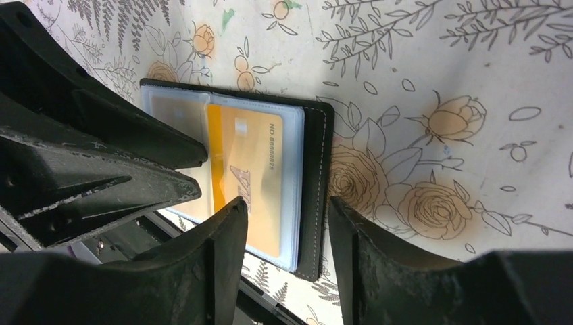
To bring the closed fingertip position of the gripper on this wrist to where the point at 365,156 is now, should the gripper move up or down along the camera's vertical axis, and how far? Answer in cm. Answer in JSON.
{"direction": "up", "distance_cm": 2.3}

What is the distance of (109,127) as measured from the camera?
0.17 meters

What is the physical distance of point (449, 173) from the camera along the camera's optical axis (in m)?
0.12

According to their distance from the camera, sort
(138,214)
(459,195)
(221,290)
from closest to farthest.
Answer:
(221,290), (459,195), (138,214)

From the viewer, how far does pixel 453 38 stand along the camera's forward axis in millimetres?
103

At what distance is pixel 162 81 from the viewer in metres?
0.20

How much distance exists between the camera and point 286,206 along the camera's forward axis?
159 mm

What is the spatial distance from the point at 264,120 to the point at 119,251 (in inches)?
11.32

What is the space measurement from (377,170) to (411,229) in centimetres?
3.1

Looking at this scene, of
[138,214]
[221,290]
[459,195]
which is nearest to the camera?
[221,290]

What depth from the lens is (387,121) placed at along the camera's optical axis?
124 mm

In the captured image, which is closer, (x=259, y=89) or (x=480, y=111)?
(x=480, y=111)

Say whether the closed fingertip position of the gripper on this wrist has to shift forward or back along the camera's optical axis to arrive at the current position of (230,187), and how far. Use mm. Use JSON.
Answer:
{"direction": "forward", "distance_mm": 31}

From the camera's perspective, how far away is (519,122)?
0.10 metres

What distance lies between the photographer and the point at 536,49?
0.09 meters

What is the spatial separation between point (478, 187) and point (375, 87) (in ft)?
0.18

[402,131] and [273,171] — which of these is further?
[273,171]

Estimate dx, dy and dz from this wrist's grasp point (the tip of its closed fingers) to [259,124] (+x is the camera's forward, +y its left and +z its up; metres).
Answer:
(0.003, 0.015, 0.040)

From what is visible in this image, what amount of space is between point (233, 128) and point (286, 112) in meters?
0.04

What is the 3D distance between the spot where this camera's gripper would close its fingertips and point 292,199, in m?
0.006

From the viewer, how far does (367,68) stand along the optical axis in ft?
0.40

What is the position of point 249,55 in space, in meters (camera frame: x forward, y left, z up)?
(0.156, 0.021, 0.059)

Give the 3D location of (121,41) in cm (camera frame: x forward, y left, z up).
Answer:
(21.9, 12.7, 9.4)

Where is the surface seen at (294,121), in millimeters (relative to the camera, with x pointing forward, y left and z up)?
(140, -2, 21)

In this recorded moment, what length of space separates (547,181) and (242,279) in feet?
0.64

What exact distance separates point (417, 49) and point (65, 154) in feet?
0.50
